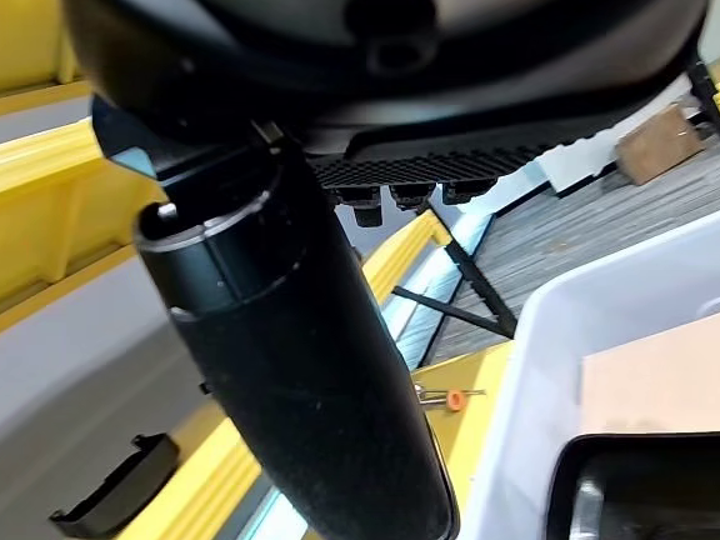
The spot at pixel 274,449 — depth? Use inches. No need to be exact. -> 3 in
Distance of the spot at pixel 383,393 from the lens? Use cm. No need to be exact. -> 7 cm
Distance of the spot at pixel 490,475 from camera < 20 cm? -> No
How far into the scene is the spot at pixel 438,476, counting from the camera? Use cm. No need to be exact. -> 9 cm
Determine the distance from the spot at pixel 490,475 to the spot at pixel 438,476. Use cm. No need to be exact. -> 27 cm
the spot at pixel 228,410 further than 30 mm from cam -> Yes
